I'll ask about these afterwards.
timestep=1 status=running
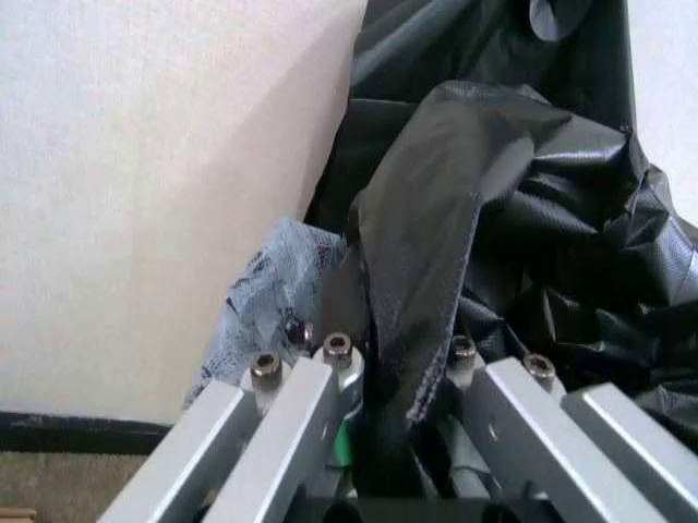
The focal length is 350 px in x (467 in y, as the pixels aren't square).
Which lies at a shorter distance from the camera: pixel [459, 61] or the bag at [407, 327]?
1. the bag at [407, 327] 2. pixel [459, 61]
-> 1. the bag at [407, 327]
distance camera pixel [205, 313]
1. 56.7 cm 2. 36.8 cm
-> 2. 36.8 cm
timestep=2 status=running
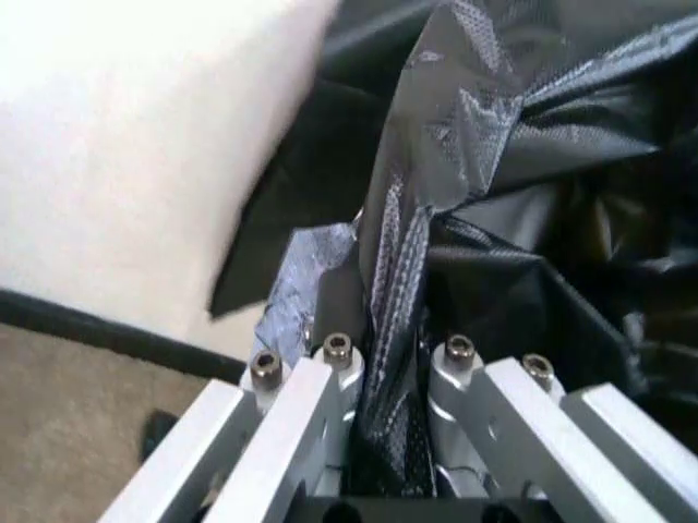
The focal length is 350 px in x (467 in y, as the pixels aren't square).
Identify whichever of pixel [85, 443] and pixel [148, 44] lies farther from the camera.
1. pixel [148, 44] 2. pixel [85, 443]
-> 2. pixel [85, 443]
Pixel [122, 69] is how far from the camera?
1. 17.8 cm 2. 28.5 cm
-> 2. 28.5 cm
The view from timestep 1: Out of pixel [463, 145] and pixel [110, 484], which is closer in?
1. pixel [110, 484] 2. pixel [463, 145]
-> 2. pixel [463, 145]
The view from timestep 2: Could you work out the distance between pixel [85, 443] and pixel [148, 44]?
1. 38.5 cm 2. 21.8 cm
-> 1. 38.5 cm
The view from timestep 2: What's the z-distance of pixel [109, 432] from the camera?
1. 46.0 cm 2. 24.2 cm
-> 1. 46.0 cm
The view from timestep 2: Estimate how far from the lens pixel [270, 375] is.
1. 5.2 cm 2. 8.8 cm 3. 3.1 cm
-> 2. 8.8 cm
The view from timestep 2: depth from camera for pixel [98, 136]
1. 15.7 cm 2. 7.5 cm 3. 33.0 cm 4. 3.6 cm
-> 3. 33.0 cm
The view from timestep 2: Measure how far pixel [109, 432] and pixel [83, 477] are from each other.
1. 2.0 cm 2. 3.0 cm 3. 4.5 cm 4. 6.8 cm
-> 3. 4.5 cm
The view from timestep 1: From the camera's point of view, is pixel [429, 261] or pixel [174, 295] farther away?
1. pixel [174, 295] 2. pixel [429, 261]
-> 1. pixel [174, 295]
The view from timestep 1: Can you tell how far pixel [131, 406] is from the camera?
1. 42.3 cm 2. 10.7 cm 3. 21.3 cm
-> 1. 42.3 cm
